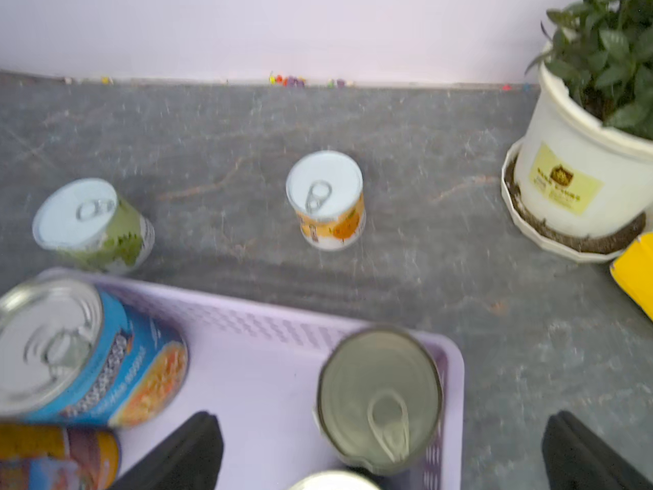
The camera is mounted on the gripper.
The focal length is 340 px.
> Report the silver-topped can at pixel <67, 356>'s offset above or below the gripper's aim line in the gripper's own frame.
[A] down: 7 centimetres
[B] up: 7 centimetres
A
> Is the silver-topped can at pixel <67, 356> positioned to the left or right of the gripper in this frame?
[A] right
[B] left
B
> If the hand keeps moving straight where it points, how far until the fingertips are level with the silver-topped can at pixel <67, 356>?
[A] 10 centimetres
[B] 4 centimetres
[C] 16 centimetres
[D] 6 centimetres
A
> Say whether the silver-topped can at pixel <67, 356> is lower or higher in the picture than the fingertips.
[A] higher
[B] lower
A
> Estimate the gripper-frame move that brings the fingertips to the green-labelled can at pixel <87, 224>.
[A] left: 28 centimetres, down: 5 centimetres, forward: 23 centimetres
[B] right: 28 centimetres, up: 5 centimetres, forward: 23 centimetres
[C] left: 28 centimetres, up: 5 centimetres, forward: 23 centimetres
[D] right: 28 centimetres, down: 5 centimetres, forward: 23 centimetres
A
